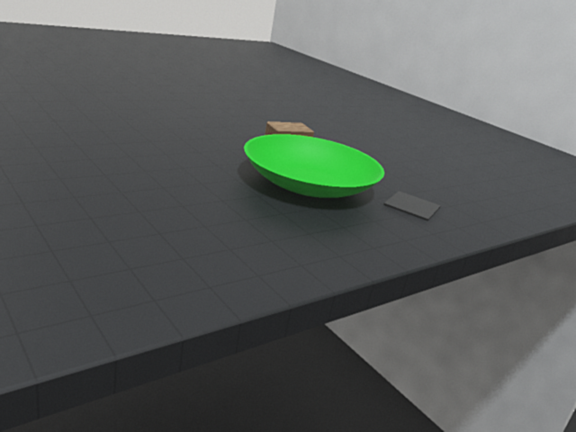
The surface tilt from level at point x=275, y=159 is 30 deg.
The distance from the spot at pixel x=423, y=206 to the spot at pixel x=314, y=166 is 14.0 centimeters.
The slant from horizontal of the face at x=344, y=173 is 27 deg.
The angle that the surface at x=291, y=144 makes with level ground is 49 deg.
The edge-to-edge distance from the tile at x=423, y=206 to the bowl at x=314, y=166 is 2.4 centimeters.
